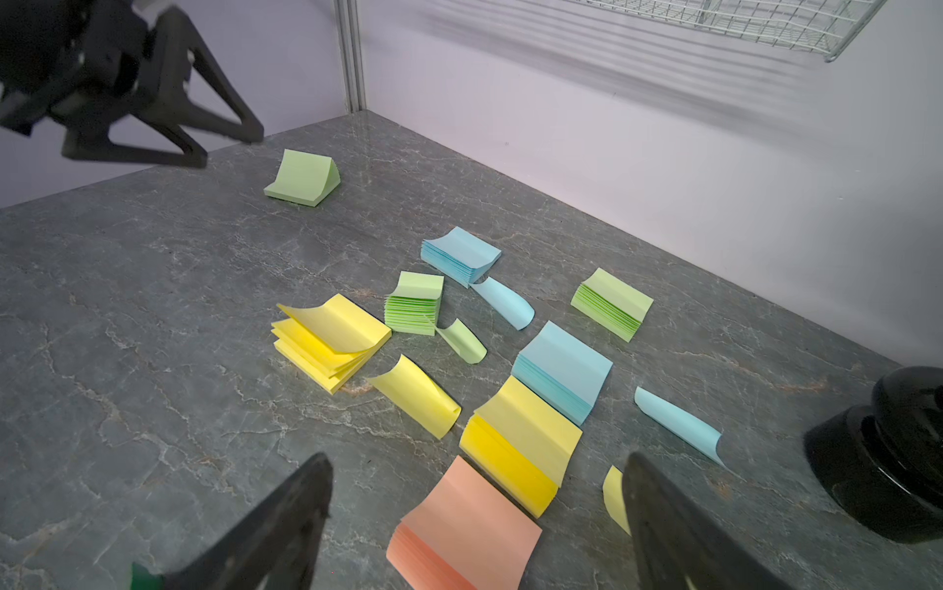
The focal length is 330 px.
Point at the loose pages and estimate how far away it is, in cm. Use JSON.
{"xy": [415, 396], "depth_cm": 30.0}
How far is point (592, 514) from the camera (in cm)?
25.3
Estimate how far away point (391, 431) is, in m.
0.28
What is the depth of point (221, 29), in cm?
54.2
